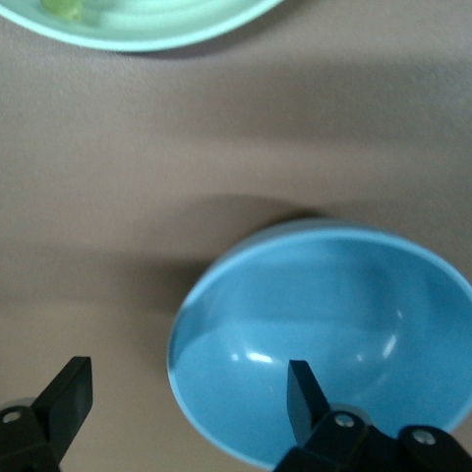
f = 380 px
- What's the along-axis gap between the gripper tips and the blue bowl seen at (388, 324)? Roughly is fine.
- around 4 centimetres
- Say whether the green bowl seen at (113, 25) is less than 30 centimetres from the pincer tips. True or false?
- true
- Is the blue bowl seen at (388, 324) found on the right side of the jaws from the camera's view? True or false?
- true
